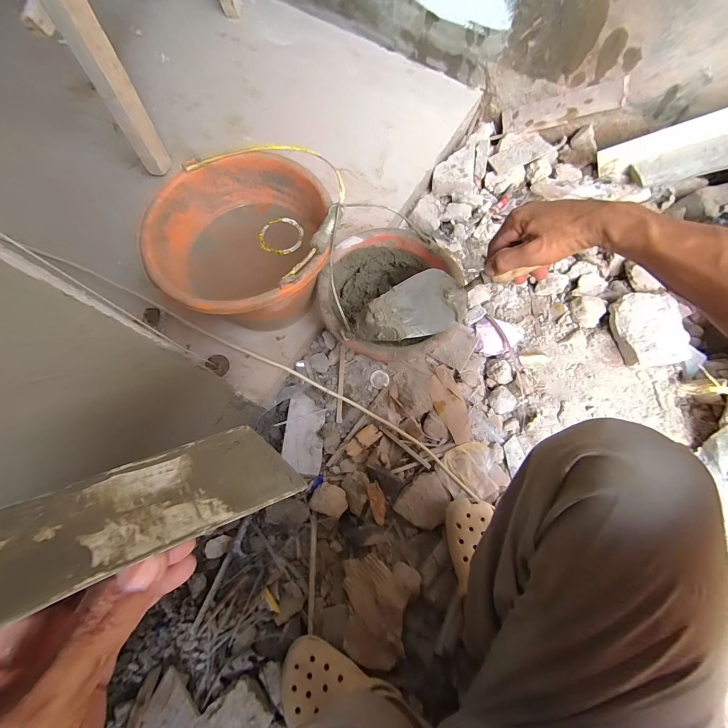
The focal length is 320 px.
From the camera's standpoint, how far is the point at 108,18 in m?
0.90

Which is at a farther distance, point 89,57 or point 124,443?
point 89,57

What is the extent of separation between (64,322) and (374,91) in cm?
96.3

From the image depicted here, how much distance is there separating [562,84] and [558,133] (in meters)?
0.11

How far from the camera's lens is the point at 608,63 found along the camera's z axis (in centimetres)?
69.5

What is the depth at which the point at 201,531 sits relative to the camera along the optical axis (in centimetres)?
15.4

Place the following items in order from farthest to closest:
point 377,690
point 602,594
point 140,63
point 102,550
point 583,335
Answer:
1. point 140,63
2. point 583,335
3. point 377,690
4. point 602,594
5. point 102,550

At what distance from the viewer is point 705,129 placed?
64.5 cm

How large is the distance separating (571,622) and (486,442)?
0.38m

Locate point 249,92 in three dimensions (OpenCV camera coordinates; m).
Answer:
(-0.293, -0.698, 0.830)

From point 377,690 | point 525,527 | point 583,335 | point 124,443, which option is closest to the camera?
point 525,527

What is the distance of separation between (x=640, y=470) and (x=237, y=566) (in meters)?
0.63

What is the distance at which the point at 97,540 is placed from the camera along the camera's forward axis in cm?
14.2

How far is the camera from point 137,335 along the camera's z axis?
0.893ft

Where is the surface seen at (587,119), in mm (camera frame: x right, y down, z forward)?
(548, -598, 792)

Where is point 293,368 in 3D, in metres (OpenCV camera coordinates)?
(-0.139, 0.009, 0.642)

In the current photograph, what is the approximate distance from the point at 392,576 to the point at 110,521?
0.51 m

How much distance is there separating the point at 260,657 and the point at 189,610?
14.3 centimetres

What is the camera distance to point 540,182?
2.658ft

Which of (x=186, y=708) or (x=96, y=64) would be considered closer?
(x=186, y=708)

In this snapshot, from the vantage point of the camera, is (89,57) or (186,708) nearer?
(186,708)

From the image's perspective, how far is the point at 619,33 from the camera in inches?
25.70

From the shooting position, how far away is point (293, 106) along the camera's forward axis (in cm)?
82.2
